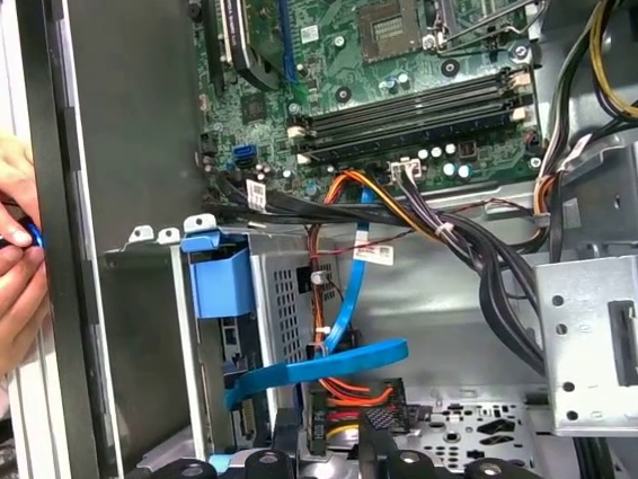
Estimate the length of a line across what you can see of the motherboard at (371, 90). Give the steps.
Real size: about 24.9 cm
Edges: (200, 90), (532, 90)
Size in the image = 532 - 200 = 332 px
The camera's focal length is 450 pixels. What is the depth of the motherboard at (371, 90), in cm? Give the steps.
Depth = focal length * real size / size in the image = 450 * 24.9 / 332 = 33.8 cm
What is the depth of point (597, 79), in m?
0.25
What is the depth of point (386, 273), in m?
0.34
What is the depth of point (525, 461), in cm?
22.1
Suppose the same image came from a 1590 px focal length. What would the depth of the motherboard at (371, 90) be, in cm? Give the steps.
Depth = focal length * real size / size in the image = 1590 * 24.9 / 332 = 119.2 cm
